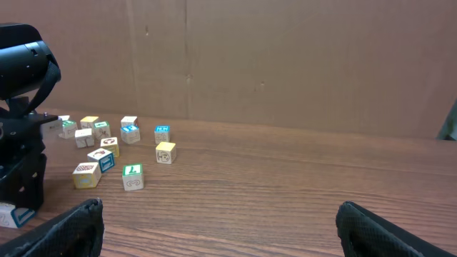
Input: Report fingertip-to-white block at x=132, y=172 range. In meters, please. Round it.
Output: 0.32 m.
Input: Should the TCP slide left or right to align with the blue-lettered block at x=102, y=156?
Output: Left.
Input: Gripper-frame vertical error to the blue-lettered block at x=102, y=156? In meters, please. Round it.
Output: 0.14 m down.
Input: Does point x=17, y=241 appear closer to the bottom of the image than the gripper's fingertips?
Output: Yes.
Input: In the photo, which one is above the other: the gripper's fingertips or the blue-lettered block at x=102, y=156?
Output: The blue-lettered block at x=102, y=156.
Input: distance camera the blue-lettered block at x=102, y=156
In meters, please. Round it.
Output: 0.41 m.
